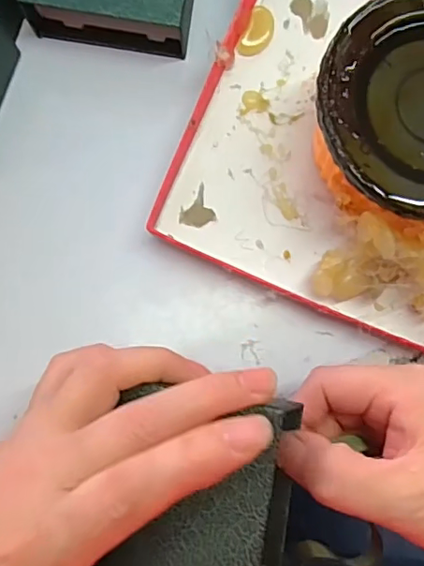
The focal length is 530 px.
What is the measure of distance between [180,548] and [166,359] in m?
0.071

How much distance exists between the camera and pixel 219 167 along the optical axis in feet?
1.041

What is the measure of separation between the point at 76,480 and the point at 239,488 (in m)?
0.058

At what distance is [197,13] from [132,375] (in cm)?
24.5

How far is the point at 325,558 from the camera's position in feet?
0.857

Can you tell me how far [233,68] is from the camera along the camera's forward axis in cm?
31.7

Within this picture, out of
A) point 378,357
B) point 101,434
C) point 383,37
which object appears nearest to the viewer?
point 101,434

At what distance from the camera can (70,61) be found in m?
0.337

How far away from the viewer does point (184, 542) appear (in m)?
0.204

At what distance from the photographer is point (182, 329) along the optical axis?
0.316 m

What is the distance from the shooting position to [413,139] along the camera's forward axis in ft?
0.826

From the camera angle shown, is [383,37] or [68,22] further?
[68,22]

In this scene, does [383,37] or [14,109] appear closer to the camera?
[383,37]

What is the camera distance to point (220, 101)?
31.8cm

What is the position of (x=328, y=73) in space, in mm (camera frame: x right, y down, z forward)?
(56, -100, 246)

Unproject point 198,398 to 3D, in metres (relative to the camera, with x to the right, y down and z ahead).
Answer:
(-0.004, 0.042, 0.197)

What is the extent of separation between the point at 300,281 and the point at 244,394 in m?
0.126

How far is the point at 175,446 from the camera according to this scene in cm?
16.9

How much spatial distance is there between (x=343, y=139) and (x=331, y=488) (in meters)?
0.152

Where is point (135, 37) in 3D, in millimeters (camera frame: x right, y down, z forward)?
(-48, -155, 337)

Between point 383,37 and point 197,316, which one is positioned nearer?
point 383,37

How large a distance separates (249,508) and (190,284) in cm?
14.7

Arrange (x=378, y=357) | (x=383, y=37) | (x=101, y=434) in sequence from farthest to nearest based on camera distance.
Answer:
(x=378, y=357) > (x=383, y=37) > (x=101, y=434)
